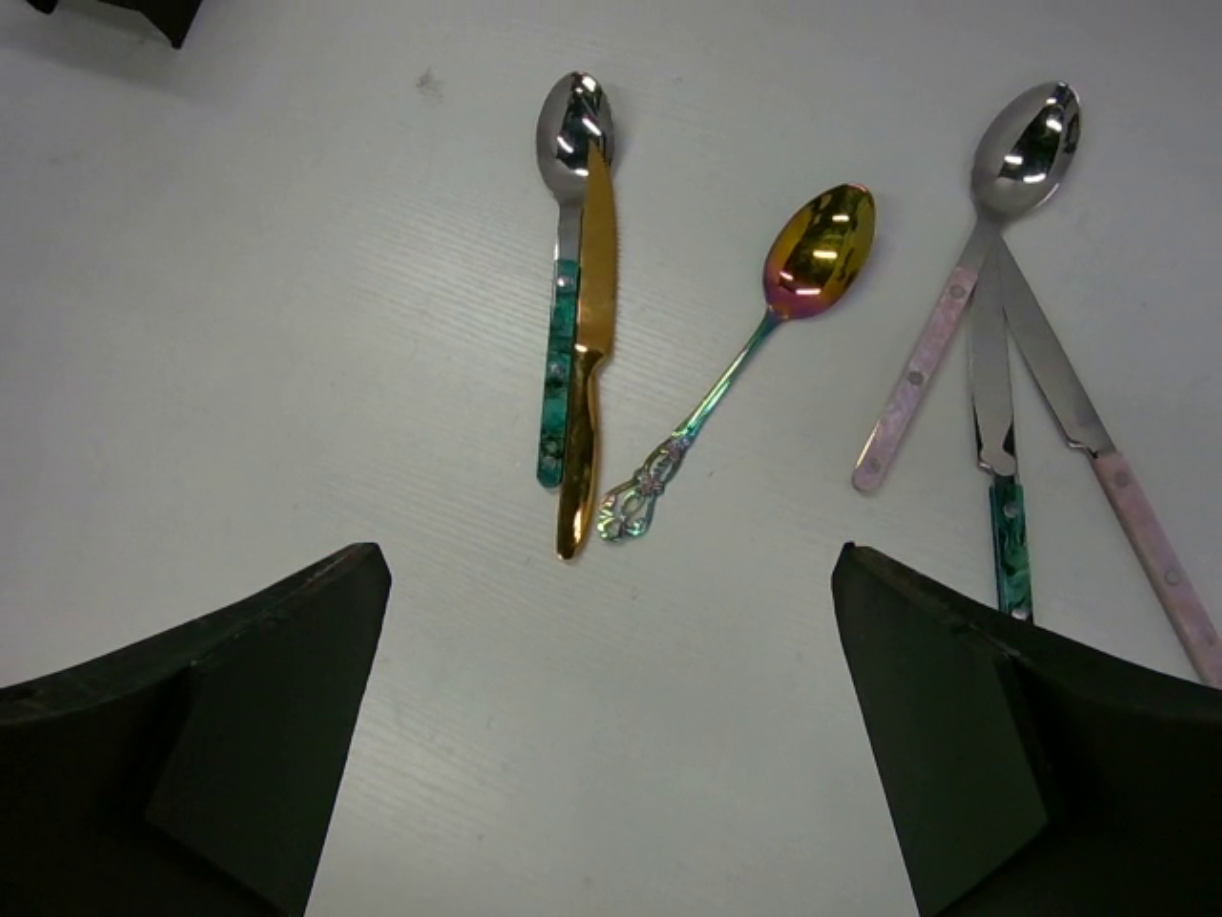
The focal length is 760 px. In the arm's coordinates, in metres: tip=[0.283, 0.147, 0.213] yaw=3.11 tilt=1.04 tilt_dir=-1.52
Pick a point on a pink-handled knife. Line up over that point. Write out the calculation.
Pink-handled knife: at (1131, 501)
Where the gripper would land: (671, 581)
Error right in the picture ≈ 0.204 m
Error up in the picture ≈ 0.033 m
Picture right, in the arm's axes = (cos(yaw), sin(yaw)) = (cos(3.11), sin(3.11)) = (-1.000, 0.032)
Picture up, in the arm's axes = (-sin(yaw), cos(yaw)) = (-0.032, -1.000)
Move = error right × picture right + error up × picture up = 0.204 × (-1.000, 0.032) + 0.033 × (-0.032, -1.000) = (-0.205, -0.026) m
New position = tip + move = (0.283, 0.147) + (-0.205, -0.026) = (0.078, 0.121) m
Distance to move = √((-0.205)² + (-0.026)²) = 0.207 m
Lined up before moving (within 0.02 m)? 0.207 ≥ 0.02, so no
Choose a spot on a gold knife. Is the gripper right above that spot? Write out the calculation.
Gold knife: at (592, 306)
Where the gripper would land: (671, 581)
Error right in the picture ≈ -0.036 m
Error up in the picture ≈ 0.136 m
Picture right, in the arm's axes = (cos(yaw), sin(yaw)) = (cos(3.11), sin(3.11)) = (-1.000, 0.032)
Picture up, in the arm's axes = (-sin(yaw), cos(yaw)) = (-0.032, -1.000)
Move = error right × picture right + error up × picture up = -0.036 × (-1.000, 0.032) + 0.136 × (-0.032, -1.000) = (0.032, -0.137) m
New position = tip + move = (0.283, 0.147) + (0.032, -0.137) = (0.315, 0.010) m
Distance to move = √(0.032² + (-0.137)²) = 0.141 m
Lined up (within 0.02 m)? 0.141 ≥ 0.02, so no
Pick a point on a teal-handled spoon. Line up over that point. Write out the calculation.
Teal-handled spoon: at (556, 363)
Where the gripper would land: (671, 581)
Error right in the picture ≈ -0.054 m
Error up in the picture ≈ 0.106 m
Picture right, in the arm's axes = (cos(yaw), sin(yaw)) = (cos(3.11), sin(3.11)) = (-1.000, 0.032)
Picture up, in the arm's axes = (-sin(yaw), cos(yaw)) = (-0.032, -1.000)
Move = error right × picture right + error up × picture up = -0.054 × (-1.000, 0.032) + 0.106 × (-0.032, -1.000) = (0.051, -0.108) m
New position = tip + move = (0.283, 0.147) + (0.051, -0.108) = (0.334, 0.039) m
Distance to move = √(0.051² + (-0.108)²) = 0.119 m
Lined up before moving (within 0.02 m)? 0.119 ≥ 0.02, so no
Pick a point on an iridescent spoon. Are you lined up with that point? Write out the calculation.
Iridescent spoon: at (818, 253)
Where the gripper would land: (671, 581)
Error right in the picture ≈ 0.072 m
Error up in the picture ≈ 0.149 m
Picture right, in the arm's axes = (cos(yaw), sin(yaw)) = (cos(3.11), sin(3.11)) = (-1.000, 0.032)
Picture up, in the arm's axes = (-sin(yaw), cos(yaw)) = (-0.032, -1.000)
Move = error right × picture right + error up × picture up = 0.072 × (-1.000, 0.032) + 0.149 × (-0.032, -1.000) = (-0.077, -0.147) m
New position = tip + move = (0.283, 0.147) + (-0.077, -0.147) = (0.206, 0.000) m
Distance to move = √((-0.077)² + (-0.147)²) = 0.166 m
Lined up (within 0.02 m)? 0.166 ≥ 0.02, so no
